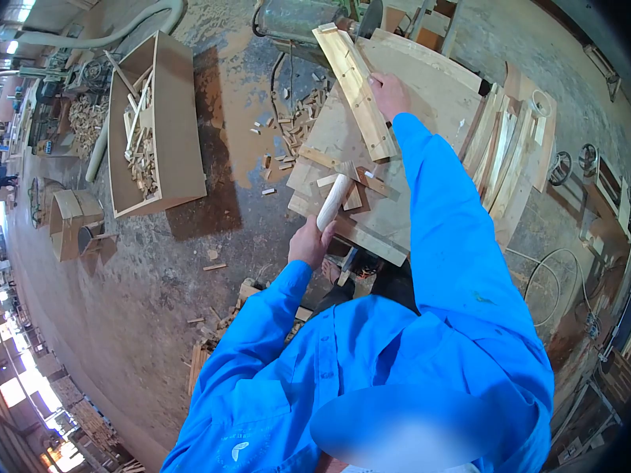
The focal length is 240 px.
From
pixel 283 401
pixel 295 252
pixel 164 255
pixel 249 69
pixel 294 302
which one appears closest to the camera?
pixel 283 401

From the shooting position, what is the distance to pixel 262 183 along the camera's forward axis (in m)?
1.465

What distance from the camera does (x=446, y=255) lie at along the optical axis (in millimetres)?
271

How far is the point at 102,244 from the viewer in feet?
6.298

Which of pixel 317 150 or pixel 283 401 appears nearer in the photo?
pixel 283 401

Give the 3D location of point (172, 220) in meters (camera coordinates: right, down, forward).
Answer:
(-1.123, -0.131, 1.675)

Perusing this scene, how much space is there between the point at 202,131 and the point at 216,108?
203mm

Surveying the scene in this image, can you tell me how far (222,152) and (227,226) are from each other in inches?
20.35

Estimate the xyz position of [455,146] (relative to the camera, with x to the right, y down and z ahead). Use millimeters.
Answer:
(355, -225, 509)

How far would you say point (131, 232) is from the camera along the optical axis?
178.1cm

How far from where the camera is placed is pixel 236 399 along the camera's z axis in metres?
0.236

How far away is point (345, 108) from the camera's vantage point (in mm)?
545

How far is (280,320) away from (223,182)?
133.1 cm

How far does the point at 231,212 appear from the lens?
5.104ft

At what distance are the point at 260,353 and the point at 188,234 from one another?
5.098 feet

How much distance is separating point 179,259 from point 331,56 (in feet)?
5.837

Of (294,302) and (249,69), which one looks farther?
(249,69)

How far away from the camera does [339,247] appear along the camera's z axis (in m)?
0.926

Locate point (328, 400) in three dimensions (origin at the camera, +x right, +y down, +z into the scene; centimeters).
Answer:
(1.7, 17.7, 22.1)

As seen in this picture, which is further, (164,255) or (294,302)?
(164,255)

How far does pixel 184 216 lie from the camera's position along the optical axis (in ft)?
5.366

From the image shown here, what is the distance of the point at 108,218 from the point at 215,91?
1.760 metres

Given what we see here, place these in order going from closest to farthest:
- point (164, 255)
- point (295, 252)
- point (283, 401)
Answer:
point (283, 401), point (295, 252), point (164, 255)
